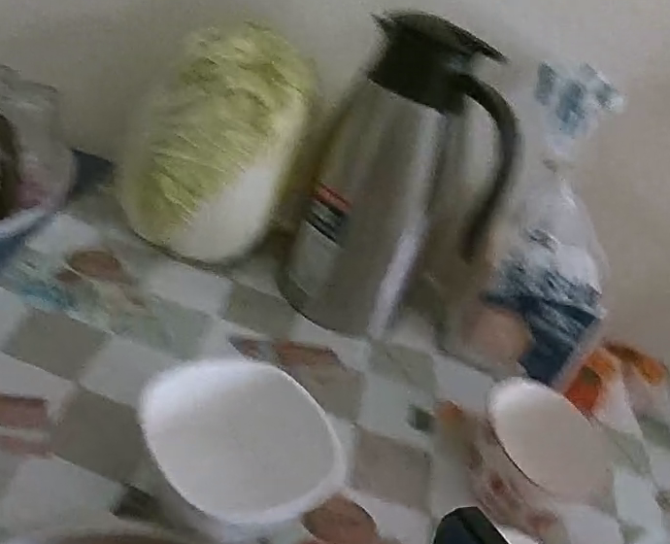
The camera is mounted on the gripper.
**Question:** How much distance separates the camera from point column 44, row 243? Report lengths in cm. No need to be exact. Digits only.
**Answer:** 49

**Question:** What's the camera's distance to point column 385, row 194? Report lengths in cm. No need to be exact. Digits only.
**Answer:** 48

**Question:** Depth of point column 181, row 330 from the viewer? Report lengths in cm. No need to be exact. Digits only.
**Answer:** 46

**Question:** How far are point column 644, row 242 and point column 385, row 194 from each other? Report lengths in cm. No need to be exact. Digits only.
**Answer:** 36

